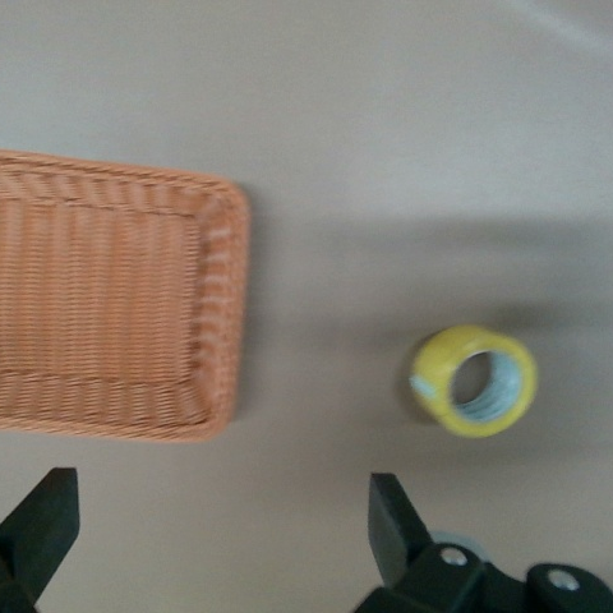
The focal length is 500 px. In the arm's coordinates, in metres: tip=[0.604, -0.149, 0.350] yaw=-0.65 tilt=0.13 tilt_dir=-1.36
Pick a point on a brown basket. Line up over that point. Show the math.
Brown basket: pixel (28, 293)
Where the gripper would land: (212, 323)
Gap right in the image ≈ -0.179 m
Gap up in the image ≈ 0.030 m
Image right, in the arm's axes = (cos(yaw), sin(yaw)) = (cos(-0.65), sin(-0.65)) = (0.796, -0.605)
Image up, in the arm's axes = (-sin(yaw), cos(yaw)) = (0.605, 0.796)
Move = gap right · image right + gap up · image up = -0.179 · (0.796, -0.605) + 0.030 · (0.605, 0.796) = (-0.124, 0.132) m
New position = tip + move = (0.604, -0.149) + (-0.124, 0.132) = (0.480, -0.017) m
Length of the move = √((-0.124)² + 0.132²) = 0.181 m
Lined up already (within 0.02 m)? 0.181 ≥ 0.02, so no
